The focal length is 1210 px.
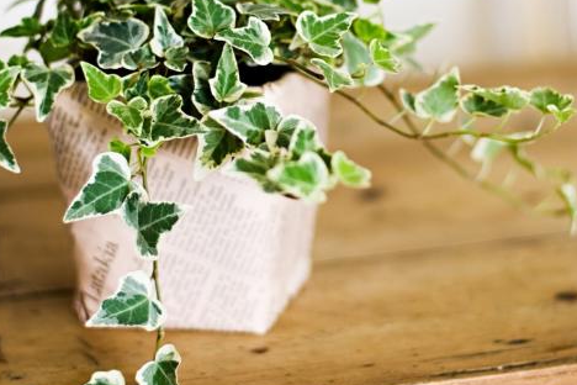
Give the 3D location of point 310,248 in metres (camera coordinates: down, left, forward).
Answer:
(0.04, -0.02, 0.91)

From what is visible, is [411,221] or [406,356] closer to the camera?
[406,356]

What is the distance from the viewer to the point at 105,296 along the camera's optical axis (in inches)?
32.4

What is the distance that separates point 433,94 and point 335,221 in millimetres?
281

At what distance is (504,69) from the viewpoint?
1.31 meters

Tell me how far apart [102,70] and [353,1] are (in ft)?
0.64

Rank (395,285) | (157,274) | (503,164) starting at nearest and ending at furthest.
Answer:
(157,274) → (395,285) → (503,164)

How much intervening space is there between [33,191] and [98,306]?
0.28 metres

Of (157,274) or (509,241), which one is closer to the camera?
(157,274)

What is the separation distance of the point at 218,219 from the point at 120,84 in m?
0.12

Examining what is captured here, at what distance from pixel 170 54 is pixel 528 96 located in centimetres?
22

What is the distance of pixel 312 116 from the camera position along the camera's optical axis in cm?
81

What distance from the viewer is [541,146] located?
1.12 meters

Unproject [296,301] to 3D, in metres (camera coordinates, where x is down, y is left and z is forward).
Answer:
(0.08, -0.01, 0.88)

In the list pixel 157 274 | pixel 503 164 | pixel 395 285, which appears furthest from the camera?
pixel 503 164

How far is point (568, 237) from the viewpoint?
0.95m

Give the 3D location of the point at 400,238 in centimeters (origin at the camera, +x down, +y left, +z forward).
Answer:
(4, -9, 97)

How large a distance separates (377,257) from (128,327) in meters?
0.21

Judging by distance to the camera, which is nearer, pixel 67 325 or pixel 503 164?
pixel 67 325

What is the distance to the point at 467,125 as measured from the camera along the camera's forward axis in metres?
0.73

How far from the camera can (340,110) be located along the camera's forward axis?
125 centimetres

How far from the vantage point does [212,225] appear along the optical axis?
77 centimetres

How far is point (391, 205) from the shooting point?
1.04 m
